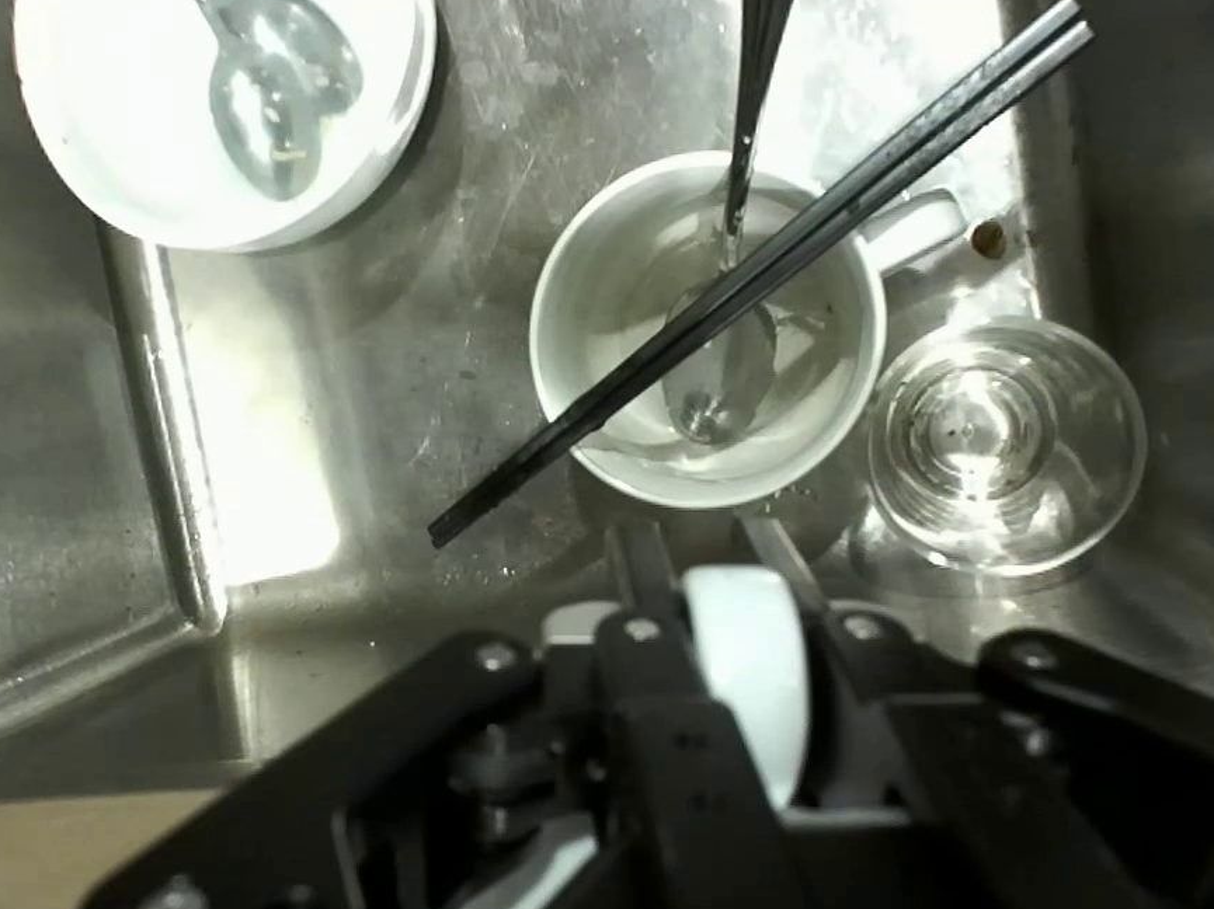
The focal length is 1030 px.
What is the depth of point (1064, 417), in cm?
33.4
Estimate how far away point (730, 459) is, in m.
0.375
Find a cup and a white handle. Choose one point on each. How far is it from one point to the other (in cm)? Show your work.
Cup: pixel (630, 258), depth ≈ 35.1 cm
White handle: pixel (918, 223), depth ≈ 30.6 cm
Gap in the image plane ≈ 8.0 cm
Depth gap = 35.1 − 30.6 = 4.5 cm
Total distance = √(gap in the image plane² + depth gap²) = √(8.0² + 4.5²) = 9.2 cm
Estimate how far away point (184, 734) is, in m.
0.394
